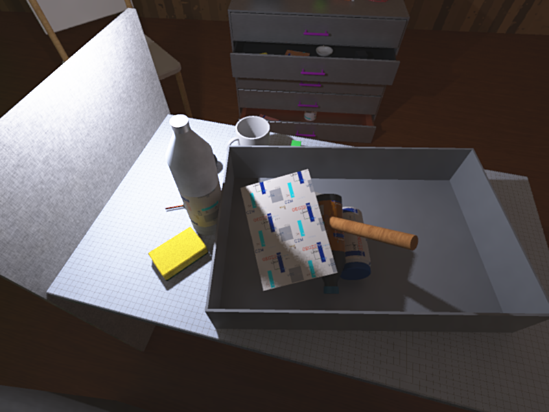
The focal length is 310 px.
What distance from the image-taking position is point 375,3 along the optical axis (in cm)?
142.4

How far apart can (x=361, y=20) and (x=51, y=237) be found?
4.677ft

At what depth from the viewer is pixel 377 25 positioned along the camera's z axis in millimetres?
1376

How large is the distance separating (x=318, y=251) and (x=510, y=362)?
424 millimetres

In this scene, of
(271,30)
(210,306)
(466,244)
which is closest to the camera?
(210,306)

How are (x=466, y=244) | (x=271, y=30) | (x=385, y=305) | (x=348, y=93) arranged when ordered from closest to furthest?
(x=385, y=305), (x=466, y=244), (x=271, y=30), (x=348, y=93)

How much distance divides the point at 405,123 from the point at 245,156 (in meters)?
1.508

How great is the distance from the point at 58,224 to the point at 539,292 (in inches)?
37.50

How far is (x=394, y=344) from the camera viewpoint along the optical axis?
60.8cm

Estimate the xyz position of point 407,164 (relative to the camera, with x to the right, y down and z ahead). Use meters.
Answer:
(0.343, -0.107, 0.796)

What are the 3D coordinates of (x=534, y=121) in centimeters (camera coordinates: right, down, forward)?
(164.7, -53.7, 195.3)

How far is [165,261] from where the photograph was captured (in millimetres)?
671

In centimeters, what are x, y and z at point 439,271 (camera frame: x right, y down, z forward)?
(37.1, 14.7, 69.3)

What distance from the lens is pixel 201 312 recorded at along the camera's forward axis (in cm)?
64.1

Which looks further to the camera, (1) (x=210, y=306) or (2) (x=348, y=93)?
(2) (x=348, y=93)

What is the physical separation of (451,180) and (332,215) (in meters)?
0.430

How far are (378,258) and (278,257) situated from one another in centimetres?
25.8

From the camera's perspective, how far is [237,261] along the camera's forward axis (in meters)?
0.703

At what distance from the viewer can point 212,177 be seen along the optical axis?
60.5 cm

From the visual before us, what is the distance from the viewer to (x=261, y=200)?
629 mm

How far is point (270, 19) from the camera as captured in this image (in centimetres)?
139.0

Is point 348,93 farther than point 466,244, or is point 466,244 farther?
point 348,93
